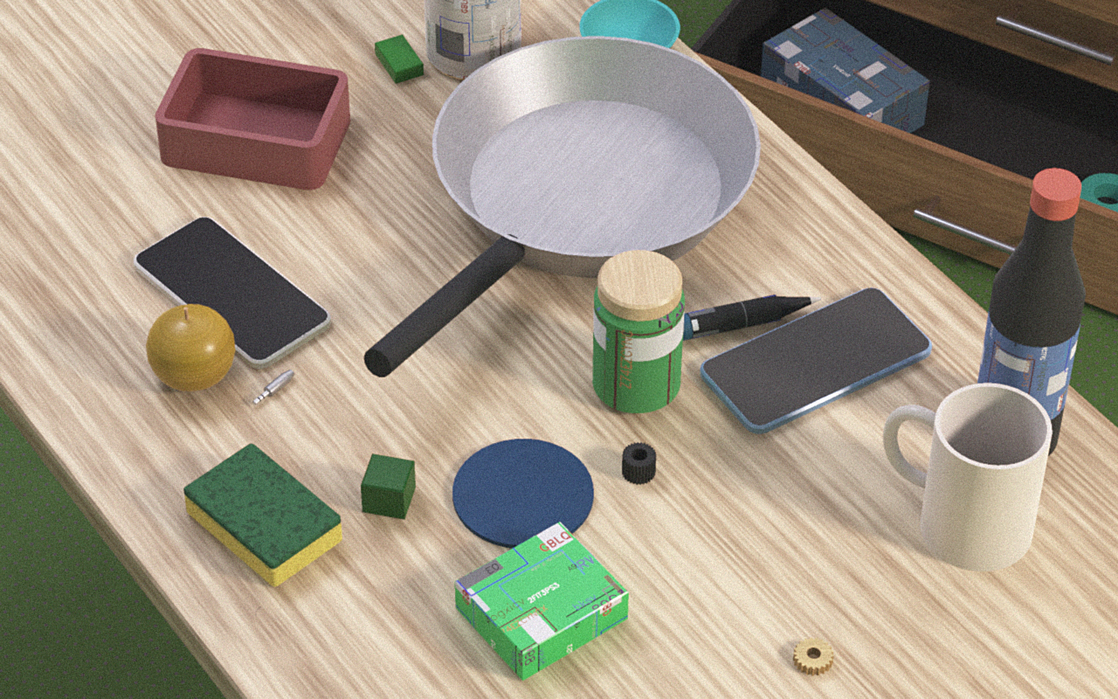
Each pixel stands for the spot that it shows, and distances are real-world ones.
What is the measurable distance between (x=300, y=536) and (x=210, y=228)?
12.52 inches

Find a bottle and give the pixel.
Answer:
(1038, 301)

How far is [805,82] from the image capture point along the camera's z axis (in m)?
3.106

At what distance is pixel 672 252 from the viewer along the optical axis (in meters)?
2.073

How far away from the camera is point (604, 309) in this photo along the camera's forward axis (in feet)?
6.377

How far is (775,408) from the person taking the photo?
1994 millimetres

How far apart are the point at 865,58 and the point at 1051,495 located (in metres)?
1.235

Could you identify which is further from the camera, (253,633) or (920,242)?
(920,242)

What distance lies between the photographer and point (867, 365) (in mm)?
2022

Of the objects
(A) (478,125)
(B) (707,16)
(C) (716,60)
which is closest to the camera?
(A) (478,125)

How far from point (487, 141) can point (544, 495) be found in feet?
1.164

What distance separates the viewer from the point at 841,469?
1.966 meters

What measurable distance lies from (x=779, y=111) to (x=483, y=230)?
0.973m

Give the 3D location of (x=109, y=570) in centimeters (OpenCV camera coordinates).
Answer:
(-42.0, 20.6, 272.0)

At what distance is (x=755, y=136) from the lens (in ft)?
6.993

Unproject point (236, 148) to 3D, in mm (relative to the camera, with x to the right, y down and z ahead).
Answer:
(-237, -148, 2142)

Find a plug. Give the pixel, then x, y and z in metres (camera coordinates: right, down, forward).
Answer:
(275, 385), at (-0.195, 0.025, 2.008)

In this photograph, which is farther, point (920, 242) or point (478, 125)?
point (920, 242)

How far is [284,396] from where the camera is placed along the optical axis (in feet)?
6.598
